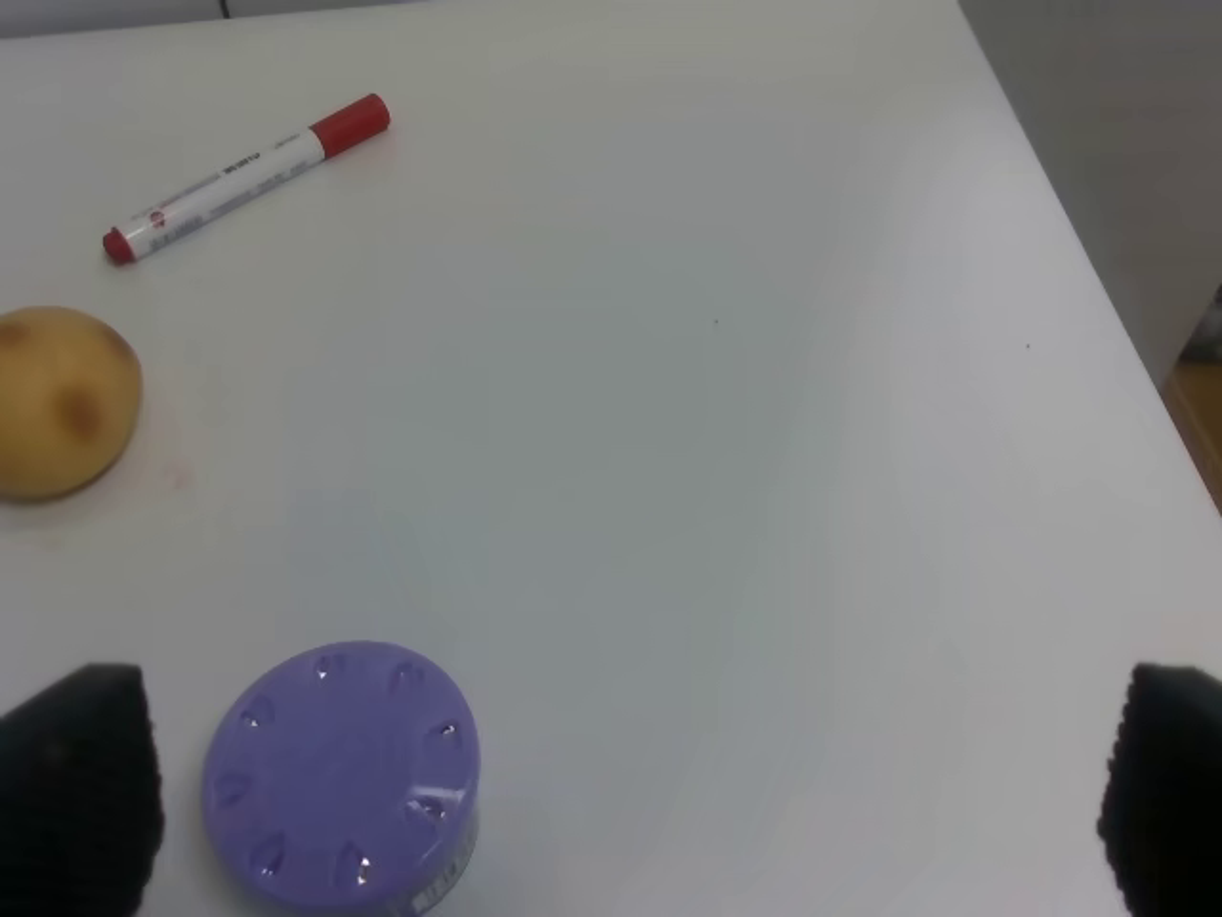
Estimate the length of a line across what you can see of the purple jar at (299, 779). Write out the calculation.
Actual size ≈ 7.5 cm
Edges: (203, 779), (478, 779)
Size in pixels = 478 - 203 = 275 px
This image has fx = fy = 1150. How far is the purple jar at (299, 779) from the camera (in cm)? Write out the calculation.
Depth = focal length × actual size / size in pixels = 1150 × 7.5 / 275 = 31.4 cm
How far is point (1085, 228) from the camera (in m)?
0.925
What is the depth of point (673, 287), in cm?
50.3
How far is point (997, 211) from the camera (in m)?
0.529
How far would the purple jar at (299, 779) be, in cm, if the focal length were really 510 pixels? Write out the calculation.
Depth = focal length × actual size / size in pixels = 510 × 7.5 / 275 = 13.9 cm
